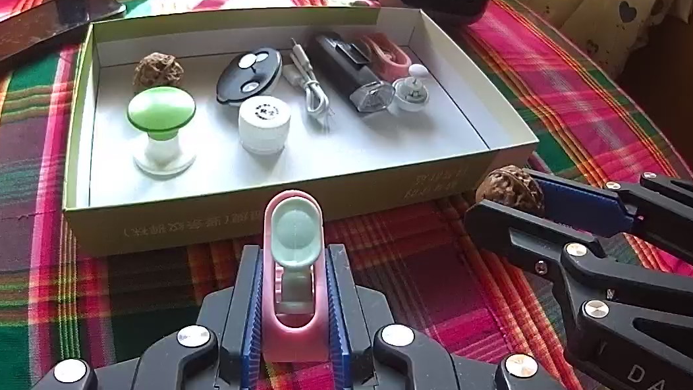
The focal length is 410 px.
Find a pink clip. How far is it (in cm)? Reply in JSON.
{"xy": [293, 338], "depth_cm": 9.9}
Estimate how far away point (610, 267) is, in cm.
8.8
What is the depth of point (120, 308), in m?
0.15
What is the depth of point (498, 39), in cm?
36.9
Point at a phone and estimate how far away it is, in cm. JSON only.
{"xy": [55, 22], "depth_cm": 26.7}
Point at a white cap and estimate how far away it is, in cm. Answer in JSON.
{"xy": [264, 118], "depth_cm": 20.5}
